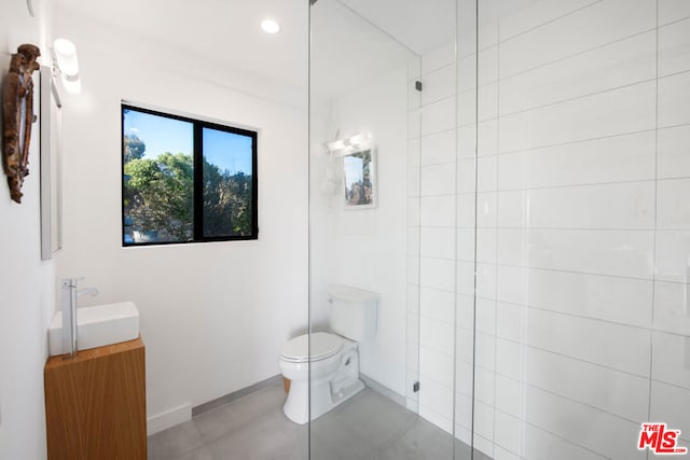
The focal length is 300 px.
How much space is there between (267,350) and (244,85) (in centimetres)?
215

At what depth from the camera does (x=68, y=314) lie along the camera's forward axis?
51.8 inches

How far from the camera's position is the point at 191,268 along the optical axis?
2109 millimetres

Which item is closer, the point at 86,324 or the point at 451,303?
the point at 86,324

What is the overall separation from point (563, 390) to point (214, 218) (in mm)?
2419

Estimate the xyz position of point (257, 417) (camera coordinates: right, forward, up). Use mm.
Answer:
(-620, 2094, -1324)

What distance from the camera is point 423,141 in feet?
5.70

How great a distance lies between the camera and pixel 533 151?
152 cm

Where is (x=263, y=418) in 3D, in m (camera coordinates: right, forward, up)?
(-0.57, 2.08, -1.32)

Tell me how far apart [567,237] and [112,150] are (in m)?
2.56

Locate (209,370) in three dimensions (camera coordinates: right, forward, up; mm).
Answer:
(-997, 2186, -1033)

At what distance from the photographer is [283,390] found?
7.95 ft

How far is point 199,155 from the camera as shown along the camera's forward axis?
224 cm

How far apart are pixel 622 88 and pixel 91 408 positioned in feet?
8.76

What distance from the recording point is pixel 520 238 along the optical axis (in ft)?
5.15

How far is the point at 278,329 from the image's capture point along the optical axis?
2.54 m

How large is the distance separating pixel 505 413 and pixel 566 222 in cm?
108

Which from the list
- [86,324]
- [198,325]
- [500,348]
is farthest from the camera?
[198,325]

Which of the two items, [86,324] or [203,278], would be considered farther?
[203,278]

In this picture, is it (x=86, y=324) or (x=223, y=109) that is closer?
(x=86, y=324)

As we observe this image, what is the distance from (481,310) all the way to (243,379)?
1.86 metres

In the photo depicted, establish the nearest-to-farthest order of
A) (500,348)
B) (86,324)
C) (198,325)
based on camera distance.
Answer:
(86,324) → (500,348) → (198,325)

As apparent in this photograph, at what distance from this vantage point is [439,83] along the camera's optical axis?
1703mm
